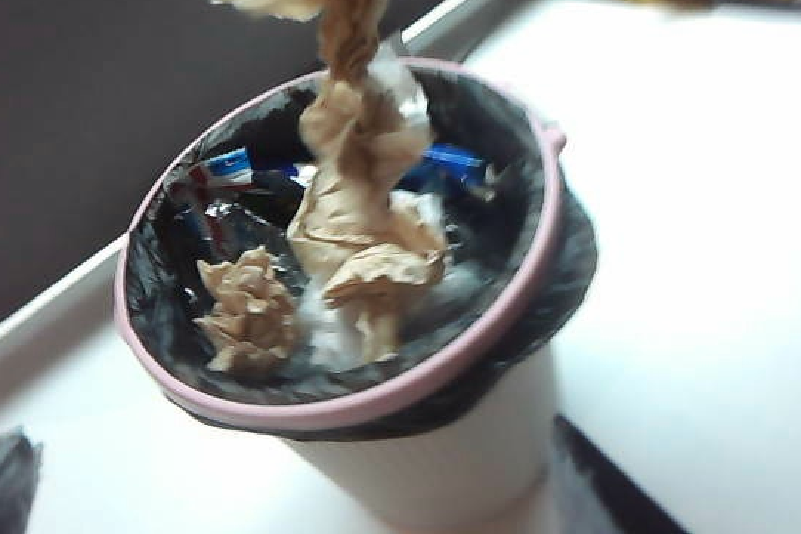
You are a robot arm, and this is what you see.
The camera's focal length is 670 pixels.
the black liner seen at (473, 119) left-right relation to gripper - Right.
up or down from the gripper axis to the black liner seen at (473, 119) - Down.
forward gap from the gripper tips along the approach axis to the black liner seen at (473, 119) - 0.30m.
